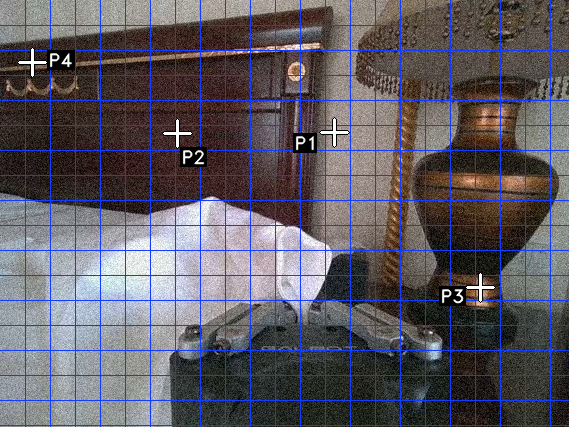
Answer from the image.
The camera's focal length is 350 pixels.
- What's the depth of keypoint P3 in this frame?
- Around 22.3 inches
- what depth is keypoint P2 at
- Around 37.0 inches
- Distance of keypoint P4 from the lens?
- Around 41.3 inches
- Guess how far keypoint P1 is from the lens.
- Around 35.7 inches
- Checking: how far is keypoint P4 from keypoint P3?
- Around 52.0 inches
